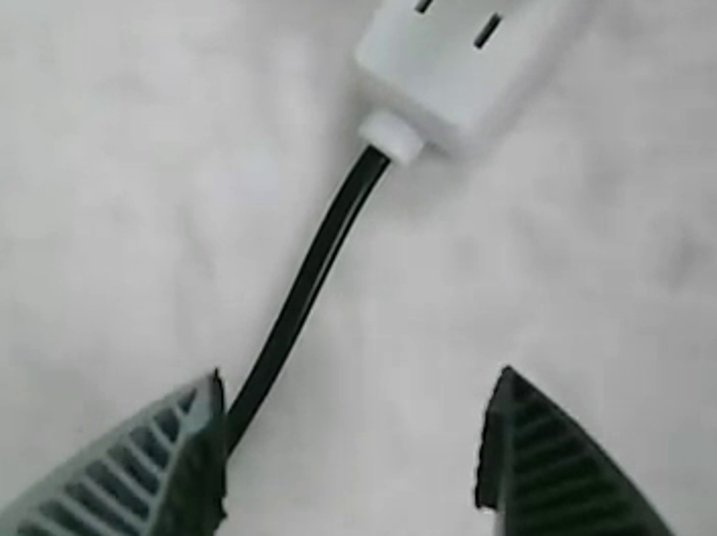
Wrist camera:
So how far away from us is the spot at (224, 43) in this picture?
[A] 16.4cm
[B] 29.4cm
[C] 9.2cm
=> [A] 16.4cm
Which sits in front relative to the camera, the spot at (275, 21) or the slotted socket near (474, 37)?
[A] the slotted socket near (474, 37)
[B] the spot at (275, 21)
=> [A] the slotted socket near (474, 37)
Range to the spot at (484, 57)?
[A] 14.1cm
[B] 10.0cm
[C] 19.7cm
=> [A] 14.1cm
how far away is the spot at (531, 197) from the camera in this shot
[A] 7.3cm
[B] 15.4cm
=> [B] 15.4cm
what is distance of the spot at (84, 137) to the camera
[A] 30.4cm
[B] 16.6cm
[C] 9.1cm
=> [B] 16.6cm
Say the depth of the spot at (352, 329).
[A] 7.7cm
[B] 22.3cm
[C] 15.6cm
[D] 10.9cm
=> [C] 15.6cm
From the camera, how far is the spot at (425, 350)?
[A] 15.4cm
[B] 26.2cm
=> [A] 15.4cm
